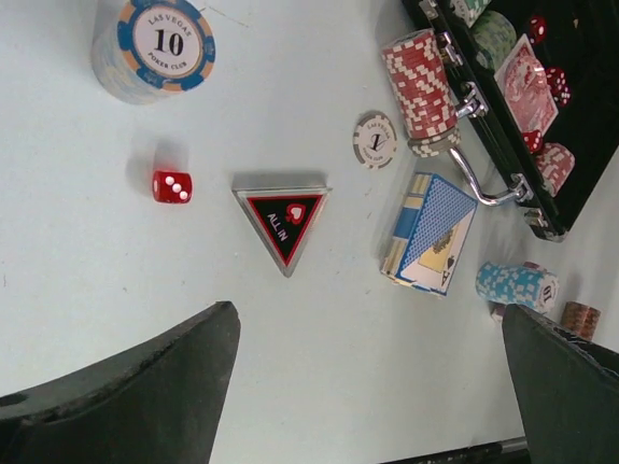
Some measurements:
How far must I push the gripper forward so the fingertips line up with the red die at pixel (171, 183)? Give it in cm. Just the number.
11.2
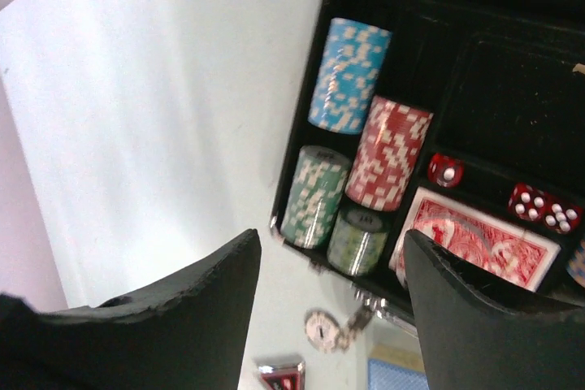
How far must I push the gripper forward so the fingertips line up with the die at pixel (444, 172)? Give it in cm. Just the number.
7.3
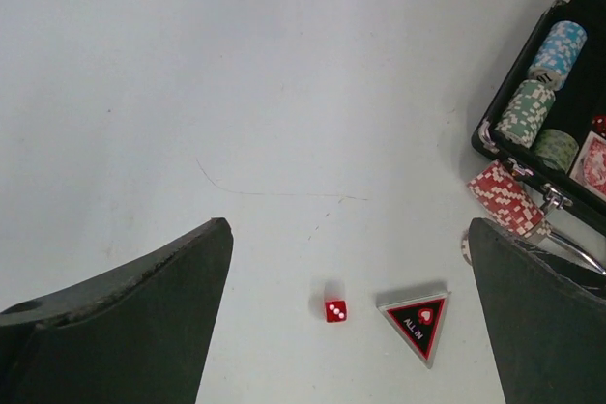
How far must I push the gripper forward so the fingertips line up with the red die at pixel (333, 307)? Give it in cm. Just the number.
5.9
